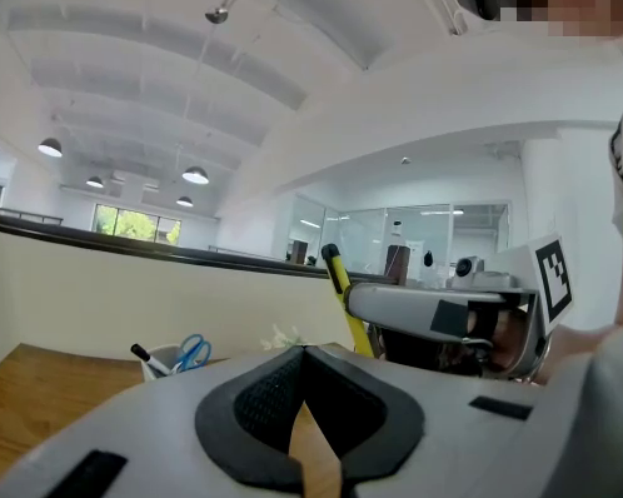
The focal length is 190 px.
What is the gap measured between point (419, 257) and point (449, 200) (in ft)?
3.484

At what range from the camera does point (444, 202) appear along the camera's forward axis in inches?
107.59

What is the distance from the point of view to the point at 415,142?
1392 millimetres

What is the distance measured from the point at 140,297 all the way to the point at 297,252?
2.064 m

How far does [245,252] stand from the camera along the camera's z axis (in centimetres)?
392.1

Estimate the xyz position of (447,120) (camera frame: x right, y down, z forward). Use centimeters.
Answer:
(108.9, -102.4, 116.1)

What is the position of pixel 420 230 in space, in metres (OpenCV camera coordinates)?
(1.894, -0.319, 3.021)

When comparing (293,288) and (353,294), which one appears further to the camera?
(293,288)

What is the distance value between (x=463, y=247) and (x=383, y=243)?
61.24 inches

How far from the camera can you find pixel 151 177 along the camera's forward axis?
4325 mm

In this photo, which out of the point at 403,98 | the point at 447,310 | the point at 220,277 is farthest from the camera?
the point at 403,98

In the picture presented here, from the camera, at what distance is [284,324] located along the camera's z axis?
60.1 centimetres

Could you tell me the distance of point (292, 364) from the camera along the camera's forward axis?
0.290ft

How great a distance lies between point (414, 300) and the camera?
0.340 ft

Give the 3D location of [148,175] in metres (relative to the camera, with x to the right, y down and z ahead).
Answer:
(-4.751, -2.188, 4.243)

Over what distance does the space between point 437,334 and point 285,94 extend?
12.330 feet

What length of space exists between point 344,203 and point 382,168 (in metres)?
1.205

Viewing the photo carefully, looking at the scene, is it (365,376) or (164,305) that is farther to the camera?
(164,305)

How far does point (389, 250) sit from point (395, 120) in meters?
1.247

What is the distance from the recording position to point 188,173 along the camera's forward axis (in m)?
3.009

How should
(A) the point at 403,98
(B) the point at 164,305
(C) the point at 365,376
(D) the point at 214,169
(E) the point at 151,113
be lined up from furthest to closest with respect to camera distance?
(D) the point at 214,169 → (E) the point at 151,113 → (A) the point at 403,98 → (B) the point at 164,305 → (C) the point at 365,376

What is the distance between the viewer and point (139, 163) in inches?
156.22

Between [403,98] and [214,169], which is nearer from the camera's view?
[403,98]
